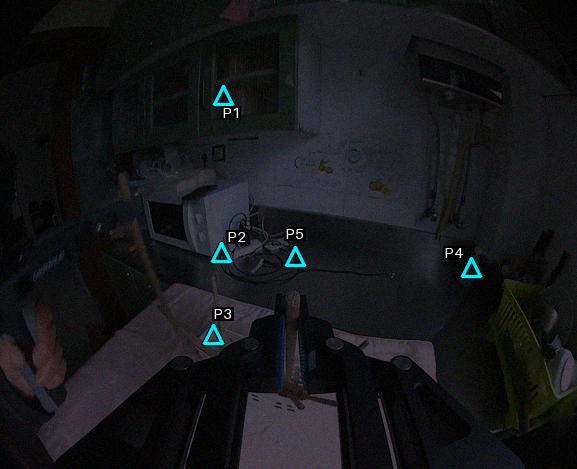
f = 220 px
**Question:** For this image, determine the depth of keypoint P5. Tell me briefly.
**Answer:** Keypoint P5 appears at a camera distance of 88.1 cm.

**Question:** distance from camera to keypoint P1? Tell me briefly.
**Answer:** The range from the camera to keypoint P1 is 65.3 cm.

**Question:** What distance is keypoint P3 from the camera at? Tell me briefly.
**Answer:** Measured from the camera, keypoint P3 is 34.3 cm away.

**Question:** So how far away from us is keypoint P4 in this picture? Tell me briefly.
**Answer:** Keypoint P4 appears at a camera distance of 64.9 cm.

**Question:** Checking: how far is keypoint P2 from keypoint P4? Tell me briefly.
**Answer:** Keypoint P4 lies at a distance from keypoint P2 of about 102.2 cm.

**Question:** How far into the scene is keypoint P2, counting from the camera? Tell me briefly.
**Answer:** Looking through the camera, keypoint P2 is about 88.8 cm away.

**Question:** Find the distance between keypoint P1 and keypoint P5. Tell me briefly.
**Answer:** The estimated distance from keypoint P5 to keypoint P1 is 69.0 cm.

